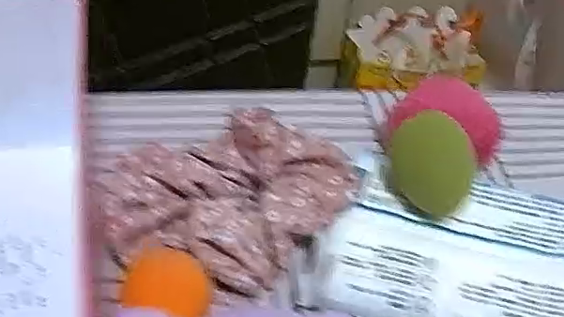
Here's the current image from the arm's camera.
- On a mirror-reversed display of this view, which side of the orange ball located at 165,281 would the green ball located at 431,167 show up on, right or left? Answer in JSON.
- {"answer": "left"}
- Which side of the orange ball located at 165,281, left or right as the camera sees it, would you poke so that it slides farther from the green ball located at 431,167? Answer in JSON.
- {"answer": "right"}
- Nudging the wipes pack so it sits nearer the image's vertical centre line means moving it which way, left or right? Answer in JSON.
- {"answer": "left"}
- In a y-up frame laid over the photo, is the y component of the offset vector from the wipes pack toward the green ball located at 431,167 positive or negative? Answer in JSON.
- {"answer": "positive"}
